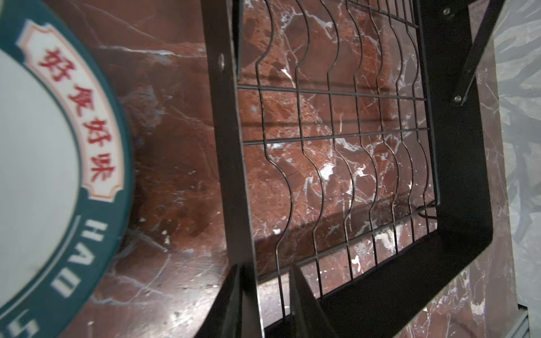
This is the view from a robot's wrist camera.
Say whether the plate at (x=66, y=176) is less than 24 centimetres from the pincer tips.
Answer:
Yes
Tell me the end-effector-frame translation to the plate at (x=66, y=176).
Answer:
11.0 centimetres left / 3.8 centimetres up / 2.7 centimetres forward
